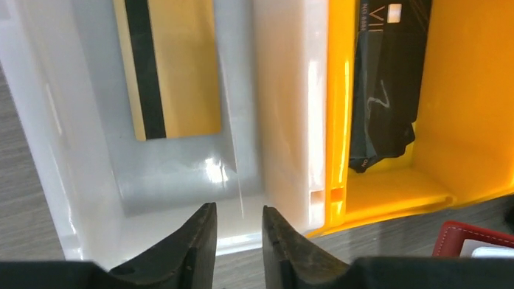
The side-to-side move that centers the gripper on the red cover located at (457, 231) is 13.5 centimeters to the right.
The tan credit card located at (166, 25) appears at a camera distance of 17.9 centimeters.
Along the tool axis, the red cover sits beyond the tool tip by 1.3 centimeters.
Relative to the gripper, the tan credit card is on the left.
